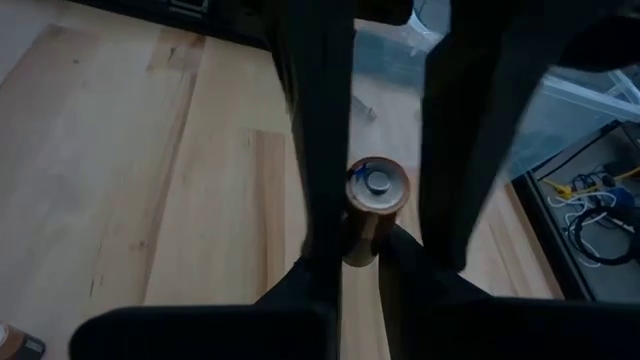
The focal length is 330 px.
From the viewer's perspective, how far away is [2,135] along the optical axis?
0.771 feet

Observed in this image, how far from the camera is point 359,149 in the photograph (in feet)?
1.148

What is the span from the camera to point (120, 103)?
0.932ft

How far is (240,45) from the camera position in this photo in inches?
15.07

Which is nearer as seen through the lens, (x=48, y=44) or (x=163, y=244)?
(x=163, y=244)

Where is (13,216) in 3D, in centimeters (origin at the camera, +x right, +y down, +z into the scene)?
(-20.0, 2.2, 20.9)

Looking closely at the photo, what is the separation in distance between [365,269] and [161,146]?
200 millimetres

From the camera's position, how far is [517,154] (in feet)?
1.132

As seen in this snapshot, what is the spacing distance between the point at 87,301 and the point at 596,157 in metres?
3.011

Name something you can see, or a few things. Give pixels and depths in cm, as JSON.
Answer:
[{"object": "copper-and-black battery", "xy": [375, 188], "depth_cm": 7.8}]

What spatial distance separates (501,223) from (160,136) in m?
0.359

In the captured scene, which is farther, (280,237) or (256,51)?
(256,51)

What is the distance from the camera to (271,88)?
0.358 metres

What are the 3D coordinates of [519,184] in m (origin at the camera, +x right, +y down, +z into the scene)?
(0.243, 0.003, 0.399)

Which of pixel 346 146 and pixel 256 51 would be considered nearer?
pixel 346 146

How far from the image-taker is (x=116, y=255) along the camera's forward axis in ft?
0.709

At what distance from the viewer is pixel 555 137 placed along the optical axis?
319 millimetres

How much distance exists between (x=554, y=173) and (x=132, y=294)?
2.415 meters
